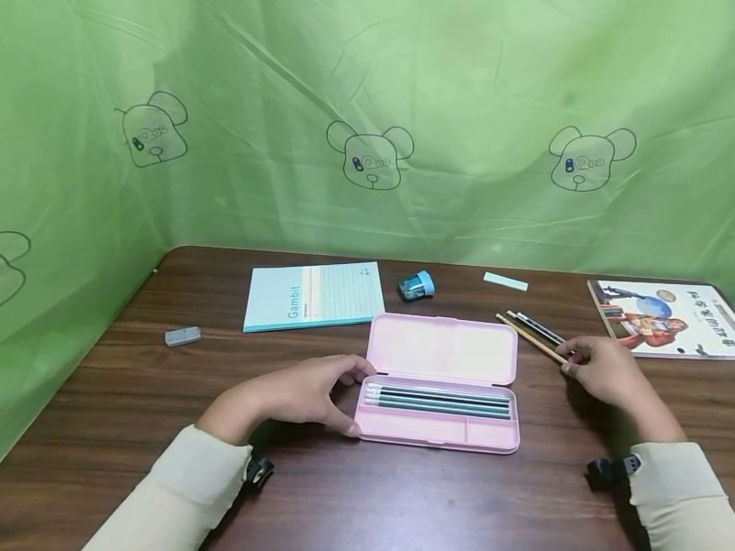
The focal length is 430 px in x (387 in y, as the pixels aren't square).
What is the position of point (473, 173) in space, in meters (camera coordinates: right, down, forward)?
(0.156, -0.167, 0.608)

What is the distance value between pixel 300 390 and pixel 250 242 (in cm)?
39.6

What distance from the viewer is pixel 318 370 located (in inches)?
19.21

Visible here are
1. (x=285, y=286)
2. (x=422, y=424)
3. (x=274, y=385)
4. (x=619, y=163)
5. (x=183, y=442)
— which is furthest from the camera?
(x=285, y=286)

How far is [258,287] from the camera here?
0.718 m

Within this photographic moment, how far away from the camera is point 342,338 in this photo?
2.101 feet

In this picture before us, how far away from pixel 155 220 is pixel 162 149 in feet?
0.405

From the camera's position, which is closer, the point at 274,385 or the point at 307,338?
the point at 274,385

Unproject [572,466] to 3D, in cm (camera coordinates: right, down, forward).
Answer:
(24.2, 25.1, 48.7)

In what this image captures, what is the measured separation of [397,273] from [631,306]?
39.8 cm

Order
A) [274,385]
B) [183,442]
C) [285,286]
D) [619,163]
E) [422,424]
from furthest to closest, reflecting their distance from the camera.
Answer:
1. [285,286]
2. [619,163]
3. [422,424]
4. [274,385]
5. [183,442]

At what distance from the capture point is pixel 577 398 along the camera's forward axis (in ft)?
1.811

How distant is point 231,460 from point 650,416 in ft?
1.379

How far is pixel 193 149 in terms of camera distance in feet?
2.184

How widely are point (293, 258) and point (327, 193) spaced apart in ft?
0.562

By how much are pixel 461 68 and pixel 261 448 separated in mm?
553

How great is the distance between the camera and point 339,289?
711 millimetres

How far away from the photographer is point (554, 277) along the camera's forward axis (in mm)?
761

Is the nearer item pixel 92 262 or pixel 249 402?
pixel 249 402

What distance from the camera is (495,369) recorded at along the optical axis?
1.835 ft

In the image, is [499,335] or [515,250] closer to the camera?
[499,335]

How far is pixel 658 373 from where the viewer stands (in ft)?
1.885

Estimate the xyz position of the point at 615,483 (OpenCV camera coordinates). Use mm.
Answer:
(264, 247, 435)
